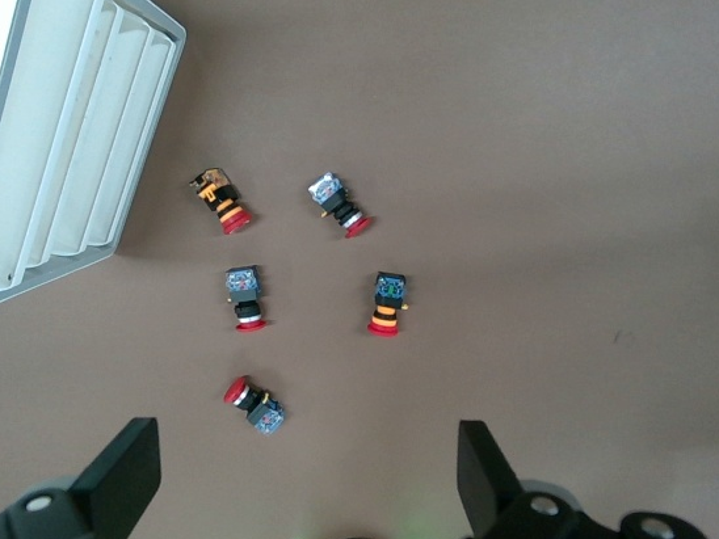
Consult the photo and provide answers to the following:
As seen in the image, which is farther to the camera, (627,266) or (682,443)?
(682,443)

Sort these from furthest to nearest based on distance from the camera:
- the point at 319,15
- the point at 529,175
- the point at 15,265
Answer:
the point at 529,175, the point at 319,15, the point at 15,265

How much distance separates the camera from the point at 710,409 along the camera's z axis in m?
0.691

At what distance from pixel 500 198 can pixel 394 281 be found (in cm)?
16.5

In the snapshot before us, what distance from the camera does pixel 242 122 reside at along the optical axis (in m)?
0.594

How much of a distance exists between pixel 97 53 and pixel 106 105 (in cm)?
7.0

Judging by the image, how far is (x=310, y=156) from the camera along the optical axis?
60.4cm

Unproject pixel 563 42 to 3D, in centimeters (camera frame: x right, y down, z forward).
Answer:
(23.5, -26.2, 58.5)

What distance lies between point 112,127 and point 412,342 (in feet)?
1.406

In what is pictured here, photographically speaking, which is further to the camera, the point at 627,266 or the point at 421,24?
the point at 627,266

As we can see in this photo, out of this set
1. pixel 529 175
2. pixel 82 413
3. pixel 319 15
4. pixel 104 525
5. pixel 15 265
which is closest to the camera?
pixel 104 525

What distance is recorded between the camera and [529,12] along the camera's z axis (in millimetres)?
577

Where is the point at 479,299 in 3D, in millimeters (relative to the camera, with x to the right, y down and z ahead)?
(151, 38, 649)

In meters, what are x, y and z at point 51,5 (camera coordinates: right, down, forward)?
(-0.216, -0.185, 0.342)

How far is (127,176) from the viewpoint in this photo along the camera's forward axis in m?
0.578

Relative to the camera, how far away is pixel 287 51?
0.578 metres

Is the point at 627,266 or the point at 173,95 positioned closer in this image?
the point at 173,95

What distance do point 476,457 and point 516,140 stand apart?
542 mm

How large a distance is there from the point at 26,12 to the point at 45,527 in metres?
0.344

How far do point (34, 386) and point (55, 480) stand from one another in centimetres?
14.0

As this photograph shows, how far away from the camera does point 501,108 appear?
1.966 ft

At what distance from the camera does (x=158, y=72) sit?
1.817 feet

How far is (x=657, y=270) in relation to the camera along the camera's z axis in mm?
648
